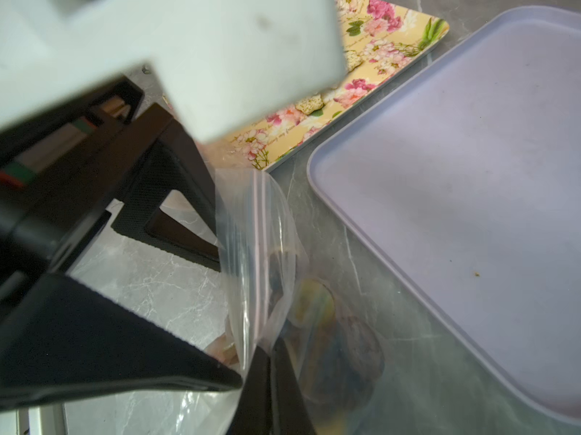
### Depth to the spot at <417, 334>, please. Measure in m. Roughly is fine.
0.16 meters

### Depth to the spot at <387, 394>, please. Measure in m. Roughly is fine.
0.15 meters

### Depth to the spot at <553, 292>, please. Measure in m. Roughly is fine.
0.16 meters

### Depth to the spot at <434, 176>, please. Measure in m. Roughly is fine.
0.21 meters

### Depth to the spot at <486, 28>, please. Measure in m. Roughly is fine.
0.28 meters

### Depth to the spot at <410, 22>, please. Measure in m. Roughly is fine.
0.31 meters

